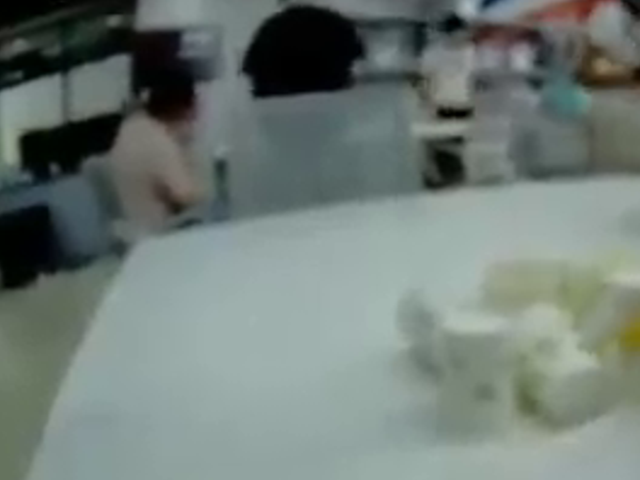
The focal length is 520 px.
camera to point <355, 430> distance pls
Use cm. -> 38.5 centimetres
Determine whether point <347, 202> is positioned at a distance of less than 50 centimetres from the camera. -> nope
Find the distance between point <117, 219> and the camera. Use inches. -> 86.2 inches
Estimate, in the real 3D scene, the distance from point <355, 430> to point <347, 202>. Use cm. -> 84.9 centimetres
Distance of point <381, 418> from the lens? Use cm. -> 39.2 centimetres
